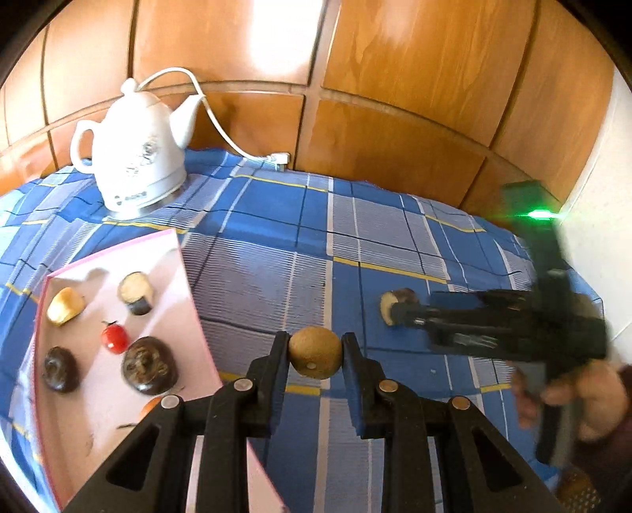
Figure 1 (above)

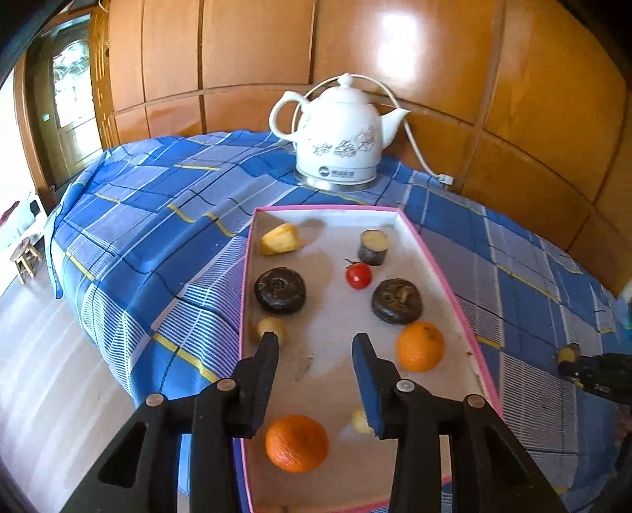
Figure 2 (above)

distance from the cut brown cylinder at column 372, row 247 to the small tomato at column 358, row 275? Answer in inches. As the crow flies, the cut brown cylinder at column 372, row 247 to the small tomato at column 358, row 275 is 1.7 inches.
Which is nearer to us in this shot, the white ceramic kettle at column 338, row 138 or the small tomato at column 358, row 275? Of the two, the white ceramic kettle at column 338, row 138 and the small tomato at column 358, row 275, the one nearest the camera is the small tomato.
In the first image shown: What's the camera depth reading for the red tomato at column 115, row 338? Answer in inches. The red tomato at column 115, row 338 sits 5.7 inches from the camera.
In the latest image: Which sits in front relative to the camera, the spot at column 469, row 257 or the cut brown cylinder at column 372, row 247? For the spot at column 469, row 257 versus the cut brown cylinder at column 372, row 247, closer to the camera is the cut brown cylinder at column 372, row 247.
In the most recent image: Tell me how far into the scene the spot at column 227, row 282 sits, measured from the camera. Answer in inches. Relative to the camera, the spot at column 227, row 282 sits at a depth of 8.6 inches.
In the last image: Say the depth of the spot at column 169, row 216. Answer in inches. The spot at column 169, row 216 appears at a camera distance of 11.7 inches.
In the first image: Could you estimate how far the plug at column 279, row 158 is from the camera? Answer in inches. The estimated depth of the plug at column 279, row 158 from the camera is 15.7 inches.
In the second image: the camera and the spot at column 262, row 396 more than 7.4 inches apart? no
